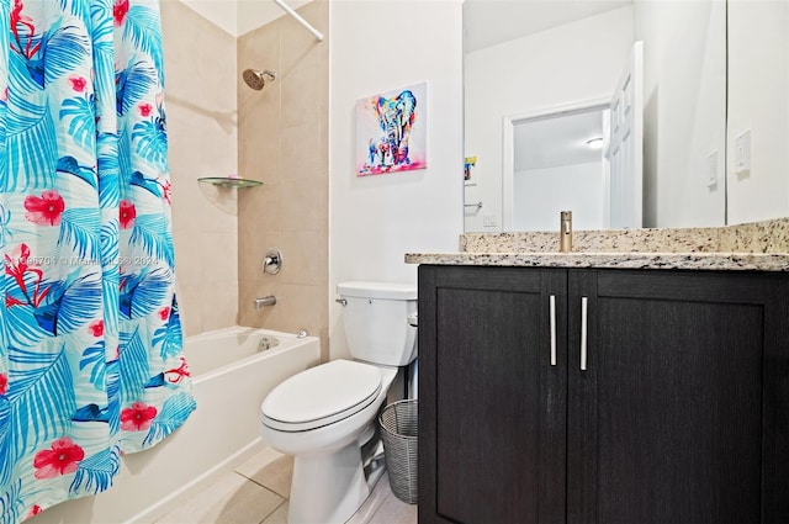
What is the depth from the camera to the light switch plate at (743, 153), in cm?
87.8
